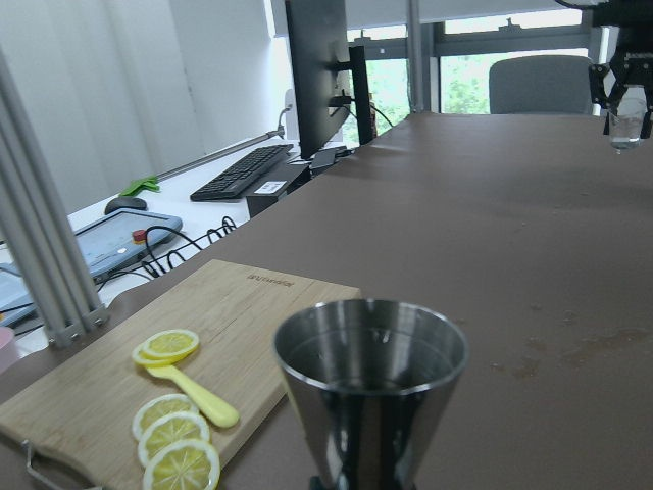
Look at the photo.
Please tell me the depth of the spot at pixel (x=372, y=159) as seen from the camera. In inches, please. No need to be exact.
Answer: Approx. 44 in.
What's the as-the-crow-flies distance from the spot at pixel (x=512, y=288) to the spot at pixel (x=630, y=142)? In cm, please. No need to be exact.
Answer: Approx. 34 cm.
